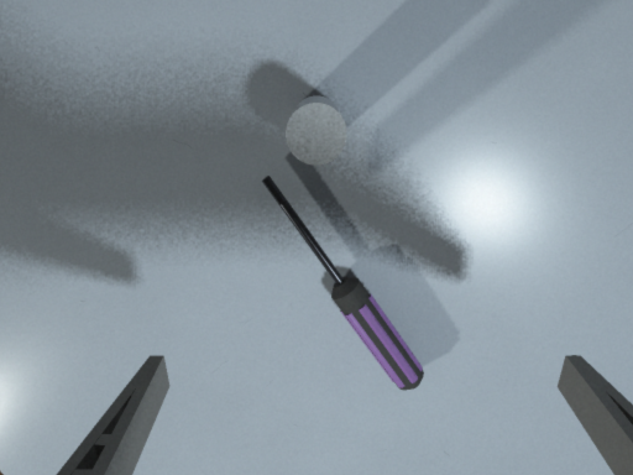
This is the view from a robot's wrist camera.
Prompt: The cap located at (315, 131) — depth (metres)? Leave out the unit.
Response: 0.119

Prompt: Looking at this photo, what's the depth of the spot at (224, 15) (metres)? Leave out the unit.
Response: 0.137

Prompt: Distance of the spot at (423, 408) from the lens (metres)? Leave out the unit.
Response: 0.188

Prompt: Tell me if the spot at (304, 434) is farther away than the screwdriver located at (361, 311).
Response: yes

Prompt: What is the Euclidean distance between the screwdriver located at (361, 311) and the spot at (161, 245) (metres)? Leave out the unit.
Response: 0.075

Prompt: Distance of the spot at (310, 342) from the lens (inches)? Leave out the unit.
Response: 7.0

